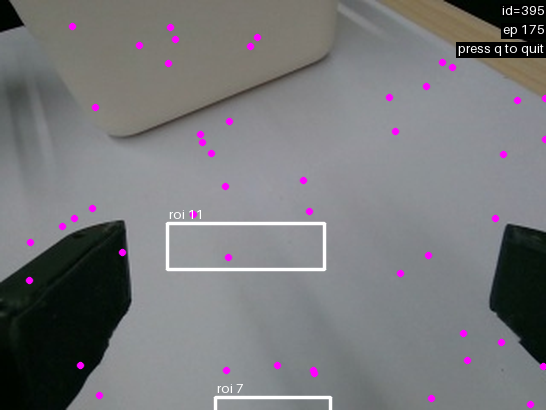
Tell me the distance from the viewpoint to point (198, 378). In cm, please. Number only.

20.4

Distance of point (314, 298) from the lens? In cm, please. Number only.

22.6

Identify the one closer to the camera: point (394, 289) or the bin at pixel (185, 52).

point (394, 289)

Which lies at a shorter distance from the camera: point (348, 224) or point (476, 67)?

point (348, 224)

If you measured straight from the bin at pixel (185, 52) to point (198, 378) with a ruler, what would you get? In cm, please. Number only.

23.0

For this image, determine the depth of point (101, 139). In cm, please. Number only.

32.9

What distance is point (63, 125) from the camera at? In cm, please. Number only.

34.4

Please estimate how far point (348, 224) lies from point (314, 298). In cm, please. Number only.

5.9

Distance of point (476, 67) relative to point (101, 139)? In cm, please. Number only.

35.4

